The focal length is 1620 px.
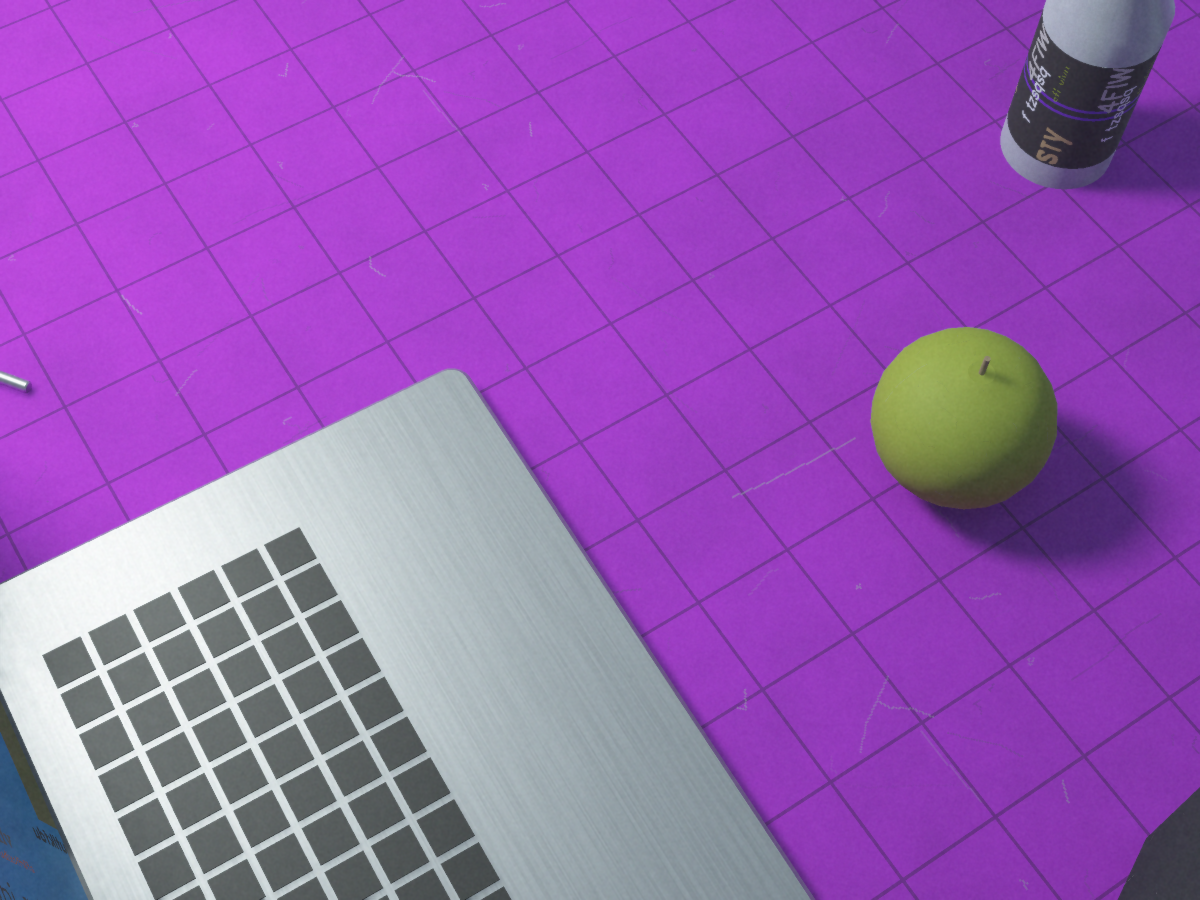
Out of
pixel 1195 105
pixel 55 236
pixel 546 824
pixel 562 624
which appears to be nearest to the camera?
pixel 546 824

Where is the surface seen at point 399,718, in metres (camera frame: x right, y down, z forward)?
(-0.077, 0.103, 0.623)

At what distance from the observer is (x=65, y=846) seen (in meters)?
0.591

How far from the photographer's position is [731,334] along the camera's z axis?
0.729 meters

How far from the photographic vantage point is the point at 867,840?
2.016 ft

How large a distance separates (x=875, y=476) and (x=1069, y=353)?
113 millimetres

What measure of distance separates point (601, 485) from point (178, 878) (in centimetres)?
23.1

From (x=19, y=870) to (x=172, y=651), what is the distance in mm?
126

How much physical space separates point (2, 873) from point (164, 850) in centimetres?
9.3

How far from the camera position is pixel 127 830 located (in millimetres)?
599

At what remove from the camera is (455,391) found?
69.8cm

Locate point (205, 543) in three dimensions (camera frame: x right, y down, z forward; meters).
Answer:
(-0.161, 0.038, 0.660)

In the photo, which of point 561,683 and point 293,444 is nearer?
point 561,683

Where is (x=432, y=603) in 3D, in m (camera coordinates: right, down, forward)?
(-0.067, 0.061, 0.648)

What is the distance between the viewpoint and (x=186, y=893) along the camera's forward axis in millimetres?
588

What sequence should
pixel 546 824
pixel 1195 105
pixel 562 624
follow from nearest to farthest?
pixel 546 824, pixel 562 624, pixel 1195 105

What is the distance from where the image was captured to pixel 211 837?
1.962 ft

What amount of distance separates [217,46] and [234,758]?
1.246 feet

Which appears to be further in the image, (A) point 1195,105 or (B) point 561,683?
(A) point 1195,105

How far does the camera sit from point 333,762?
2.012ft

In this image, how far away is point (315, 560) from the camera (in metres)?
0.657

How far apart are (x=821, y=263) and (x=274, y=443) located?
0.262 meters
